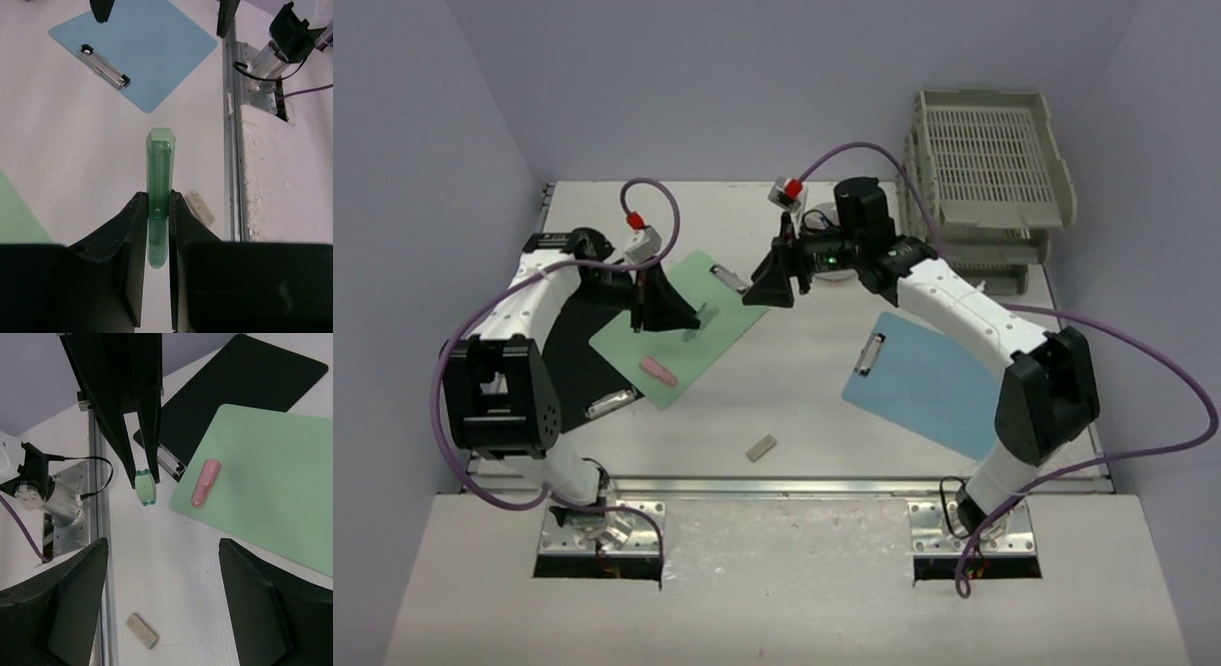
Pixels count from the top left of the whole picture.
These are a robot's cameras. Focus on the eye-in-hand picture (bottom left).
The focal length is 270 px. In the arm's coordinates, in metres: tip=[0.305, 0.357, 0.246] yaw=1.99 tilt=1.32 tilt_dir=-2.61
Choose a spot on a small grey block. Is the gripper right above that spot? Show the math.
Small grey block: at (142, 630)
Spot straight below the gripper: (246, 596)
Gap right in the image: about -0.152 m
Gap up in the image: about -0.039 m
Image right, in the arm's axes = (cos(yaw), sin(yaw)) = (cos(1.99), sin(1.99)) = (-0.407, 0.913)
Image up, in the arm's axes = (-sin(yaw), cos(yaw)) = (-0.913, -0.407)
Move = gap right * image right + gap up * image up = -0.152 * (-0.407, 0.913) + (-0.039) * (-0.913, -0.407) = (0.097, -0.123) m
New position = tip + move = (0.305, 0.357) + (0.097, -0.123) = (0.402, 0.234) m
Length of the move = sqrt(0.097^2 + (-0.123)^2) = 0.157 m
Lined up (within 0.02 m)? 0.157 >= 0.02, so no
